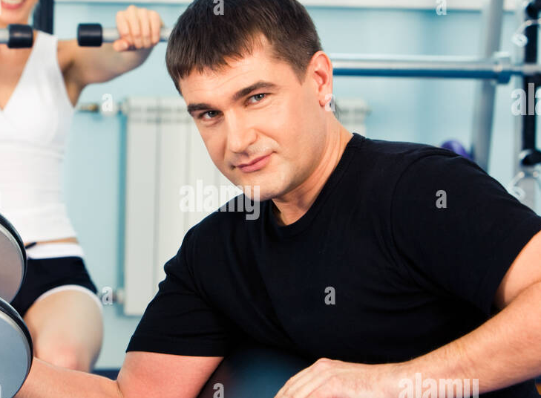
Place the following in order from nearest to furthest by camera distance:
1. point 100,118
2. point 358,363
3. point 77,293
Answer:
point 358,363, point 77,293, point 100,118

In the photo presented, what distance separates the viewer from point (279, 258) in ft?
3.75

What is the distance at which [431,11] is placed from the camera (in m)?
3.47

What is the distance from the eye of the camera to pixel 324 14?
3.43 meters

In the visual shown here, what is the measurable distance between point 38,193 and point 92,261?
1.42m

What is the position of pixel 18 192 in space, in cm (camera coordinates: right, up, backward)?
(-57, 1, -184)

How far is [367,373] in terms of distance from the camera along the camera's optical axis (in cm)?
96

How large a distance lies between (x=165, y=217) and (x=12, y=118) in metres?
1.28

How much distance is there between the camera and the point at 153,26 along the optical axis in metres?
1.86

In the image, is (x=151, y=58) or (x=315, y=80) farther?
(x=151, y=58)

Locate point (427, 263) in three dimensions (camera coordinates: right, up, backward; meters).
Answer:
(0.19, -0.08, -1.02)

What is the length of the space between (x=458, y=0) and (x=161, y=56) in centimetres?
124

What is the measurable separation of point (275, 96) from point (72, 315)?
783 mm

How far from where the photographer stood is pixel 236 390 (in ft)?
3.54

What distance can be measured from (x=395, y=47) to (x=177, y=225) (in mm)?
1190

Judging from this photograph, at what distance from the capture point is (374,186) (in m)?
1.09

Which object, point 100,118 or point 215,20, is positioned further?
point 100,118

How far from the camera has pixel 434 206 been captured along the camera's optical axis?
1.02 metres

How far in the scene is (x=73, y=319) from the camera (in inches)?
65.8

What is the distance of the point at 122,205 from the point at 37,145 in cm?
136

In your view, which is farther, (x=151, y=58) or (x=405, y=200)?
(x=151, y=58)

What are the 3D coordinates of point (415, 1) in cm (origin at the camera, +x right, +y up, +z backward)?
(58, 80, -341)

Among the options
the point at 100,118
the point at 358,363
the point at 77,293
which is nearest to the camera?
the point at 358,363
